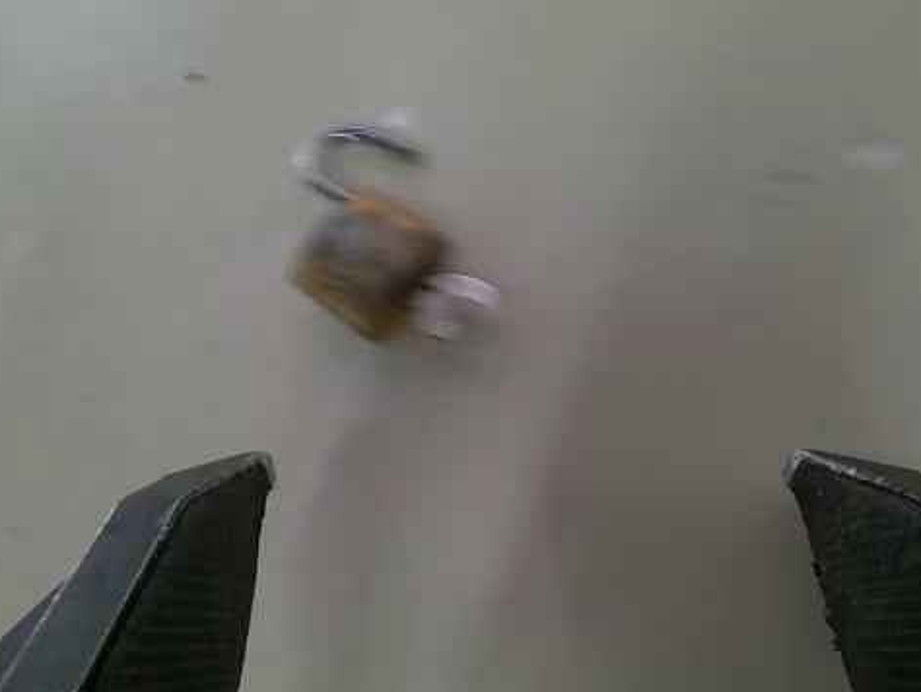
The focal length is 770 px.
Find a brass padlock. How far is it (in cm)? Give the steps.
Pixel: (366, 263)
Opposite edges: (313, 231), (441, 235)
Span in pixels = √((441 - 313)² + (235 - 231)²) = 128 px
Actual span ≈ 2.2 cm
Distance from the camera = focal length · actual span / span in pixels = 770 · 2.2 / 128 = 13.2 cm
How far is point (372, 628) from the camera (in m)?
0.110
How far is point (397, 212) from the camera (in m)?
0.125
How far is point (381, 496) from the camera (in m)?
0.117
